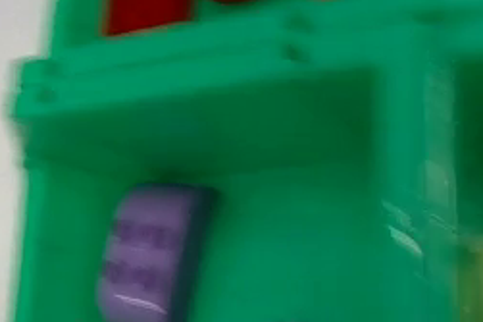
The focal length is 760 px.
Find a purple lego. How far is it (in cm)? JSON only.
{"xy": [151, 255], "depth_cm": 28.0}
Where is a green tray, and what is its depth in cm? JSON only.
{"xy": [420, 110], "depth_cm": 18.2}
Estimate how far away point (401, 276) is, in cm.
17.5
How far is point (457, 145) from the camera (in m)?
0.188
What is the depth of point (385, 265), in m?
0.178
